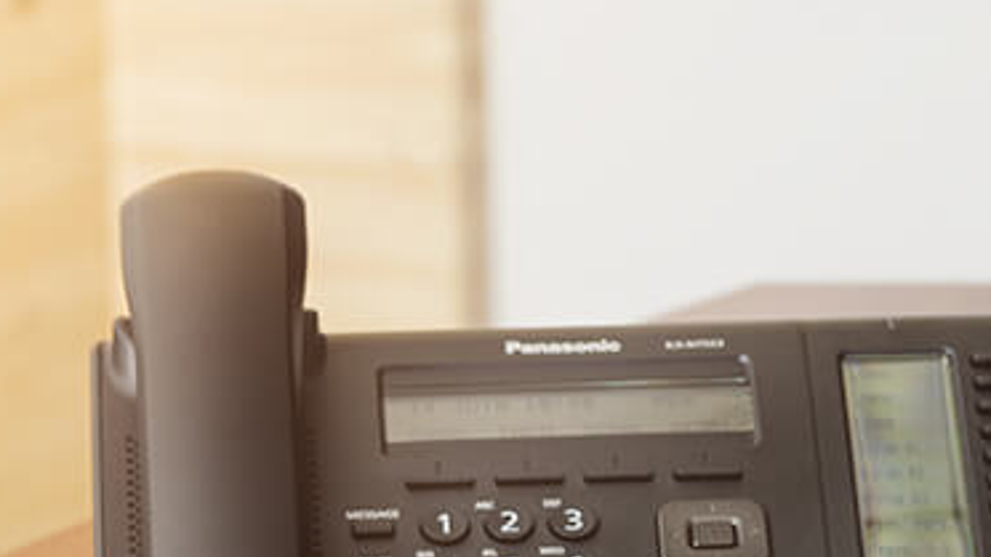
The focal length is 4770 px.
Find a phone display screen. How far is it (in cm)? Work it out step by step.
Position in the image: (566, 409)
Edge pixels: (382, 414), (752, 403)
Apparent size = √((752 - 382)² + (414 - 403)²) = 370 px
Real size ≈ 10.0 cm
Depth = focal length · real size / apparent size = 4770 · 10.0 / 370 = 128.9 cm
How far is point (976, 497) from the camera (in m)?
1.274
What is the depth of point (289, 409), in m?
1.264
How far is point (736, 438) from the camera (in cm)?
128.5
